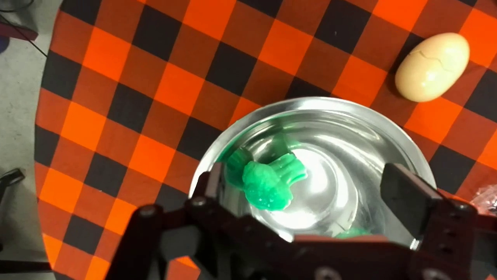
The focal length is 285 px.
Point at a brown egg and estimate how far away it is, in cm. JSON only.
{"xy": [433, 67], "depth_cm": 23.9}
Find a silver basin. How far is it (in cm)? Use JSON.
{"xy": [318, 102], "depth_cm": 21.0}
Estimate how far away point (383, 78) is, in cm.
28.0
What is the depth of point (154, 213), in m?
0.10
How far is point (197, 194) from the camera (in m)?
0.13
